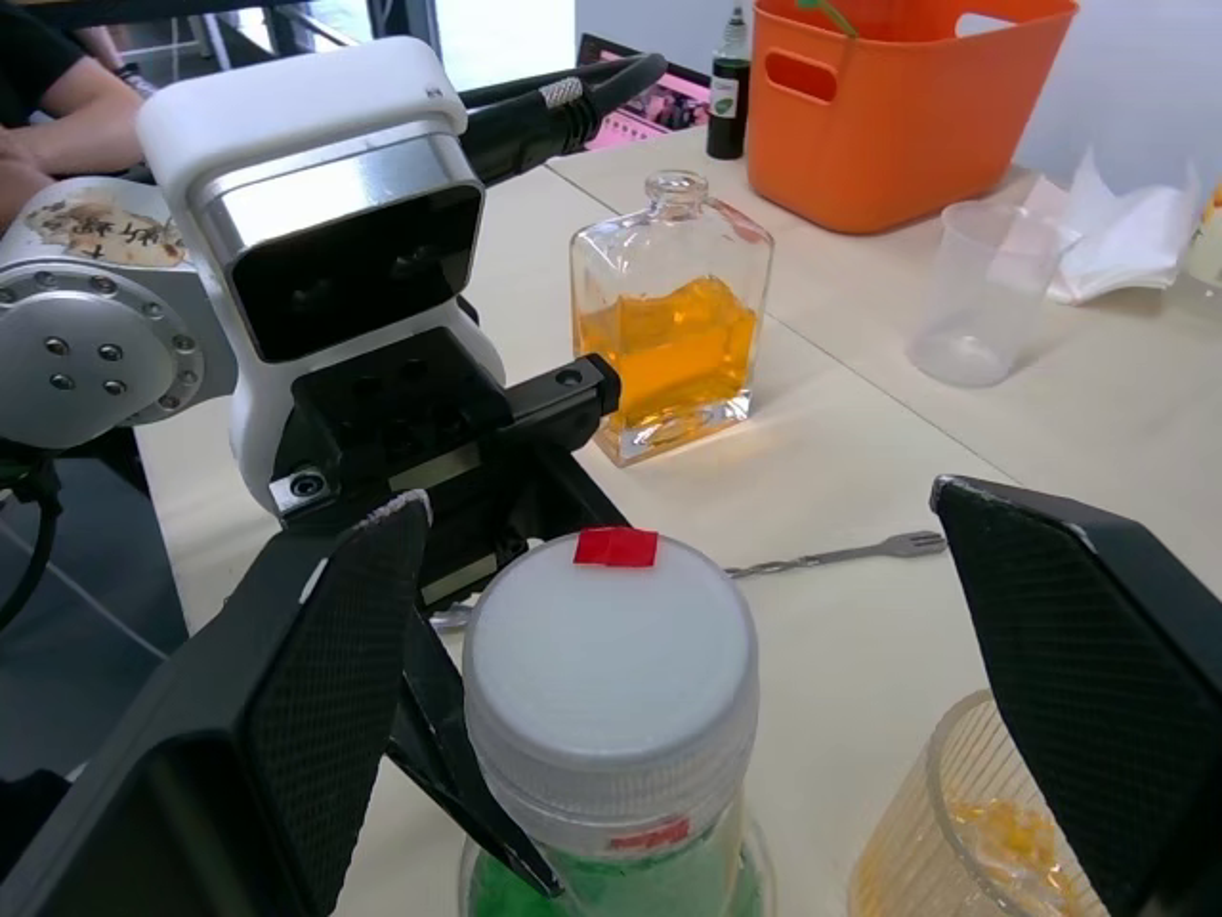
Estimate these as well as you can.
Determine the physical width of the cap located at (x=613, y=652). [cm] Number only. 3.4
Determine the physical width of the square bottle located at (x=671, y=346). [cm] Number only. 10.0
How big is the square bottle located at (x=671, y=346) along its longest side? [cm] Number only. 14.5
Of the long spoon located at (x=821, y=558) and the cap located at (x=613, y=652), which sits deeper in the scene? long spoon
